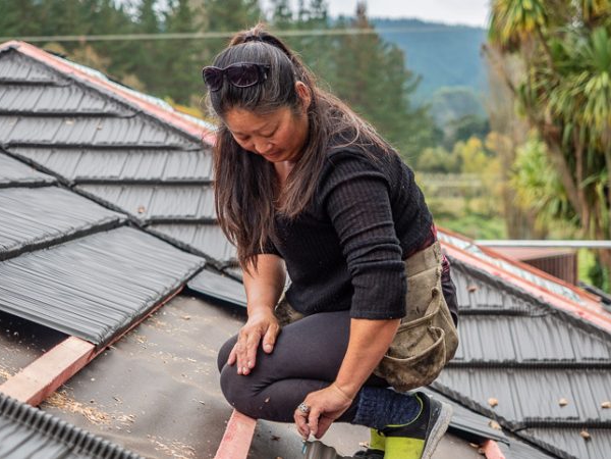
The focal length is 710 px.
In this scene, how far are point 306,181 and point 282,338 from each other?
1.39ft

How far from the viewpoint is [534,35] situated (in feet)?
42.9

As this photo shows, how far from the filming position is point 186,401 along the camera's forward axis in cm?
189

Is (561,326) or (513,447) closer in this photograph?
(513,447)

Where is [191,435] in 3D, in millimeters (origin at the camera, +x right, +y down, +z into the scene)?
(-277, 500, 1737)

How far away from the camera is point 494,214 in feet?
130

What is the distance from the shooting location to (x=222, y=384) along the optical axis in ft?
5.97

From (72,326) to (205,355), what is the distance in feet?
1.66

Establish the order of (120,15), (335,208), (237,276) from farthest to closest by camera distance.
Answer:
(120,15) → (237,276) → (335,208)

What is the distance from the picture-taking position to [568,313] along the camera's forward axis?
3.36m

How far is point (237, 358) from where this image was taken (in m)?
1.78

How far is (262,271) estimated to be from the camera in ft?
6.66

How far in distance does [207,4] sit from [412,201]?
1166 inches

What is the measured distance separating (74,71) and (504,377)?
311cm

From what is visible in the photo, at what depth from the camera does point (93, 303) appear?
210 centimetres

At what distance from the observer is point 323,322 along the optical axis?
1757mm

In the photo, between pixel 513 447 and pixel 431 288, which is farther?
pixel 513 447

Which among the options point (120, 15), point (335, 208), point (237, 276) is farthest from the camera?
point (120, 15)

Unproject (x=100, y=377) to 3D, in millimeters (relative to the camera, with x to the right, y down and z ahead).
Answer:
(-521, 376, 1811)

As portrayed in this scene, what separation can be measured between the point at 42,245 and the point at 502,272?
2.28m

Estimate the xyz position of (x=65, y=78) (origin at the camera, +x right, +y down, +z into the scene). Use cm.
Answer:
(-146, -92, 434)

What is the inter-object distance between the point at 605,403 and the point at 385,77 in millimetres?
32977

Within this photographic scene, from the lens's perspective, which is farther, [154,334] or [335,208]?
[154,334]
